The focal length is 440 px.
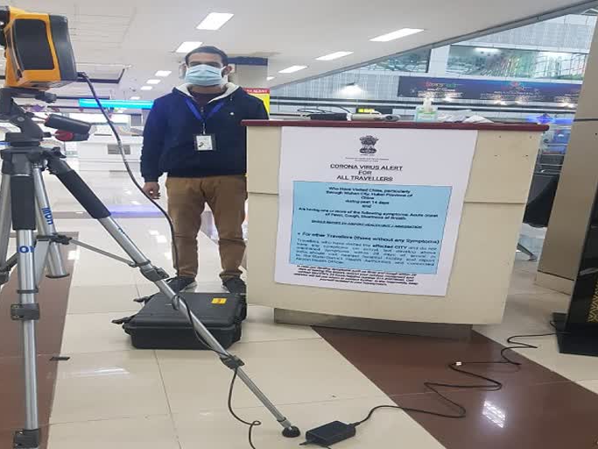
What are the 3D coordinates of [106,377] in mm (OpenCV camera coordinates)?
(-735, 583, 1647)

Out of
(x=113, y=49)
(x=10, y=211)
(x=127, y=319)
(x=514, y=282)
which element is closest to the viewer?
(x=10, y=211)

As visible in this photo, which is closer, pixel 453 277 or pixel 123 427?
pixel 123 427

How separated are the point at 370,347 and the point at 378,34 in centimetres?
745

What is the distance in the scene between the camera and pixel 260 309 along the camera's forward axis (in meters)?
2.40

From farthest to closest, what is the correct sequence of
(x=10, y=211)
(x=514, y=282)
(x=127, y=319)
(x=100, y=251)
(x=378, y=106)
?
(x=378, y=106) > (x=514, y=282) > (x=127, y=319) > (x=100, y=251) > (x=10, y=211)

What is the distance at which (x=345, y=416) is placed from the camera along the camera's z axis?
58.3 inches

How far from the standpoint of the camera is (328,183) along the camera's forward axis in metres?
1.99

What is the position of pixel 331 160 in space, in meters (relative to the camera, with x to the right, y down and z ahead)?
(0.15, -0.29, 1.96)

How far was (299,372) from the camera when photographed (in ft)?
5.75

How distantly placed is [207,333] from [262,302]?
35.6 inches

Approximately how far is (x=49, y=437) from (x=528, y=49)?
15.6 metres

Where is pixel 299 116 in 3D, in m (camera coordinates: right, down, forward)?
(0.00, -0.61, 2.45)

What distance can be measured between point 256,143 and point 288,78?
13.5m

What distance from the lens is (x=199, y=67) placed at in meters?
2.29

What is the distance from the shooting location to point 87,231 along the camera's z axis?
13.0 feet

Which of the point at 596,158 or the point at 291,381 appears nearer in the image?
the point at 291,381

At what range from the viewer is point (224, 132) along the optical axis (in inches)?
92.6

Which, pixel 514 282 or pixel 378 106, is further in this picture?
pixel 378 106

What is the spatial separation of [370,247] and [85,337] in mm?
1376

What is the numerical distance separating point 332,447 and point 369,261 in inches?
35.7

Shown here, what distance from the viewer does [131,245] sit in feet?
3.99

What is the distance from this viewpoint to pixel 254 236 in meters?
2.11
